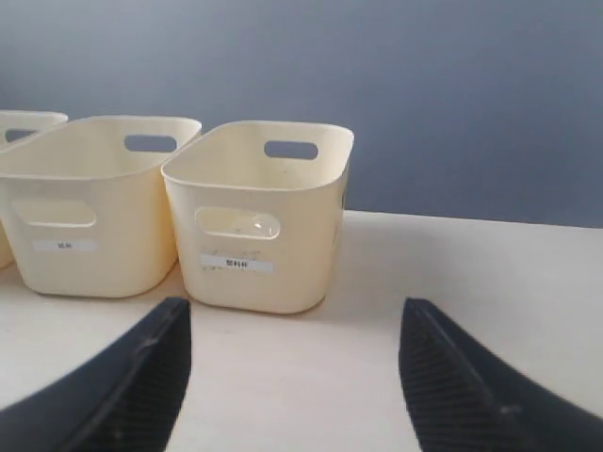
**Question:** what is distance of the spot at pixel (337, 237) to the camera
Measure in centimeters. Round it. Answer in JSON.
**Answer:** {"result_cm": 55}

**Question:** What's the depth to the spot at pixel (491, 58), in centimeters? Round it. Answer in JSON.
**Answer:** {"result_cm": 87}

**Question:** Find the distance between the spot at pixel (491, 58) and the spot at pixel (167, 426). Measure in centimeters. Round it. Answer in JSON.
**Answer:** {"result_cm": 91}

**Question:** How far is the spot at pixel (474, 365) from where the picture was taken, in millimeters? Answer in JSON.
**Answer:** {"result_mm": 85}

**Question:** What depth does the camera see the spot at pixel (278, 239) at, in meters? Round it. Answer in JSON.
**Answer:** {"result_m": 0.42}

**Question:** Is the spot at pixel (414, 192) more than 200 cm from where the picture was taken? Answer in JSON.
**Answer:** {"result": false}

